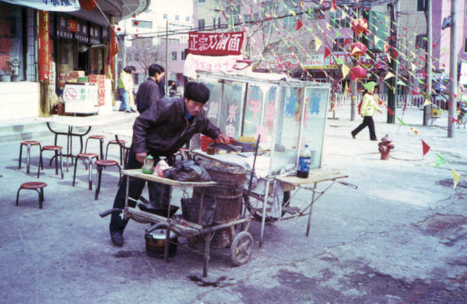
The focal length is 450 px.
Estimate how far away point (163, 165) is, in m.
4.297
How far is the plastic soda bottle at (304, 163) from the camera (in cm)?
508.2
